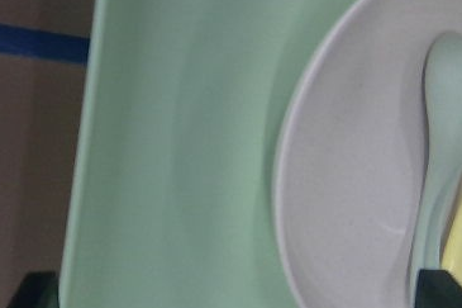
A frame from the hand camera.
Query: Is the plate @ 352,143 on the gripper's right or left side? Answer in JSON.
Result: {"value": "right"}
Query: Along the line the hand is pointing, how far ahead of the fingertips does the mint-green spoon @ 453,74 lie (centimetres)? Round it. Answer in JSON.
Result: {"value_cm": 13}
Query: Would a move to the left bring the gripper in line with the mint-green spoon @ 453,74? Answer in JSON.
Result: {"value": false}
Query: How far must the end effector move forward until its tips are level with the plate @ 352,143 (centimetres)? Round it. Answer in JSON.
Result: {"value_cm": 13}
